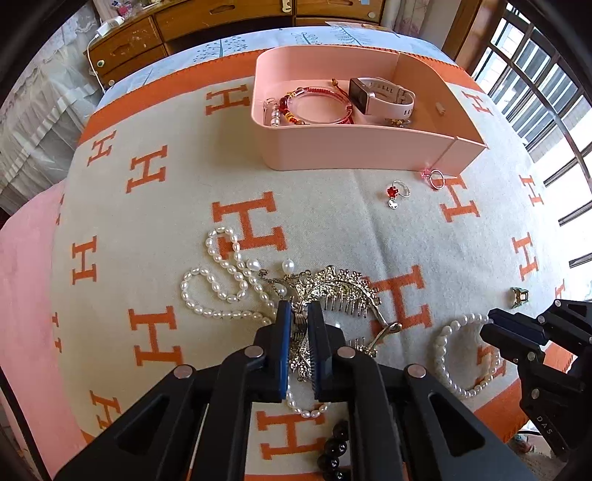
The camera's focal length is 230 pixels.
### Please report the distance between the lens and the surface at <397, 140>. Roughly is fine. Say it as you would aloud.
five inches

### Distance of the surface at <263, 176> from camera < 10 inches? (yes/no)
yes

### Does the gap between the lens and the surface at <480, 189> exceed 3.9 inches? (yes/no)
yes

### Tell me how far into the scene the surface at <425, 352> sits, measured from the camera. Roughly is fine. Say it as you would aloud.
five inches

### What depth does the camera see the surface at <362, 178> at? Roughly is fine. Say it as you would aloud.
six inches

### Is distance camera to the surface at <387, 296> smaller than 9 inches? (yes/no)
yes

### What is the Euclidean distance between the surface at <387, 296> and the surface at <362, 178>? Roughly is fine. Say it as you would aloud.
three inches

